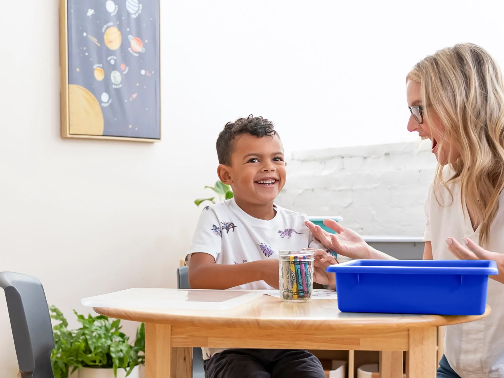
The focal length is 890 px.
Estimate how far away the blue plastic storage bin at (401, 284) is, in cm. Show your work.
Edges: (326, 270), (497, 270)
Physical size ~ 29.6 cm
Size in the image = 497 - 326 = 171 px
Depth = focal length * physical size / size in the image = 890 * 29.6 / 171 = 154.1 cm
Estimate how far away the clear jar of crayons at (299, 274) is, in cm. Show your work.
Edges: (296, 250), (296, 300)
Physical size ~ 10.3 cm
Size in the image = 300 - 250 = 50 px
Depth = focal length * physical size / size in the image = 890 * 10.3 / 50 = 183.3 cm
